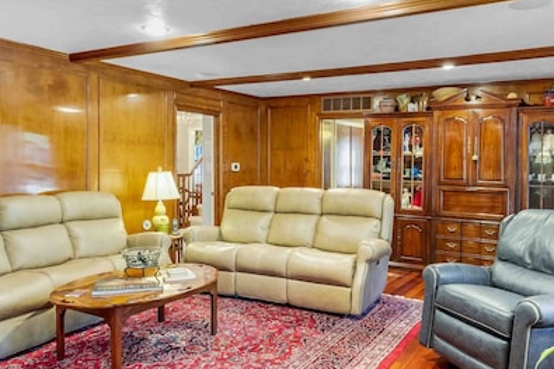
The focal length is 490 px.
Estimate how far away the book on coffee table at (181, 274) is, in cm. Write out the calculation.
Edges: (162, 275), (195, 273)
Actual span ~ 23.7 cm
Span in the image = sqrt((195 - 162)**2 + (275 - 273)**2) = 33 px
Depth = focal length * actual span / span in the image = 490 * 23.7 / 33 = 351.9 cm
